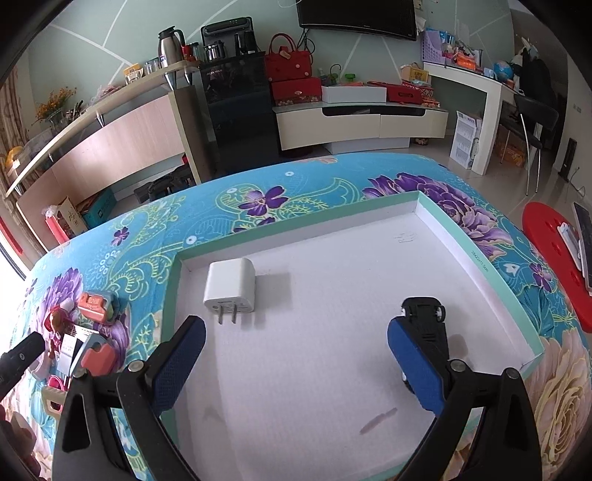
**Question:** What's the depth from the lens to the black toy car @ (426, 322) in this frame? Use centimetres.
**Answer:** 13.6

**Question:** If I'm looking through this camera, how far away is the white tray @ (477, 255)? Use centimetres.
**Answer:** 16.8

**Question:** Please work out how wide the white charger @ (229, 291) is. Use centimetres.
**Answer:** 4.4

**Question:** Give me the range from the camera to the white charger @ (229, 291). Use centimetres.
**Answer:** 17.8

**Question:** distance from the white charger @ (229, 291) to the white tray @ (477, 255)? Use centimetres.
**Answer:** 23.3

